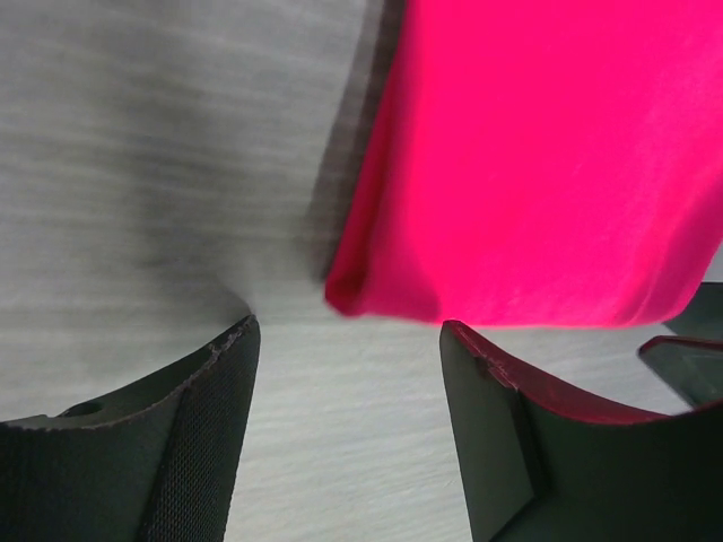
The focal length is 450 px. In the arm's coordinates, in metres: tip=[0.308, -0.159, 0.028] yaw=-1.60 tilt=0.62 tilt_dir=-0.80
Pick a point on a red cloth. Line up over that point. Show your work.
Red cloth: pixel (540, 186)
Going straight down, the gripper lands at: (343, 317)
Gap right in the image ~ 0.081 m
Gap up in the image ~ 0.039 m
Image right, in the arm's axes = (cos(yaw), sin(yaw)) = (cos(-1.60), sin(-1.60)) = (-0.029, -1.000)
Image up, in the arm's axes = (-sin(yaw), cos(yaw)) = (1.000, -0.029)
Move = gap right * image right + gap up * image up = 0.081 * (-0.029, -1.000) + 0.039 * (1.000, -0.029) = (0.037, -0.082) m
Goal = tip + move = (0.308, -0.159) + (0.037, -0.082) = (0.345, -0.241) m
Distance to move = sqrt(0.037**2 + (-0.082)**2) = 0.090 m
Already lined up (within 0.02 m)? 0.090 >= 0.02, so no
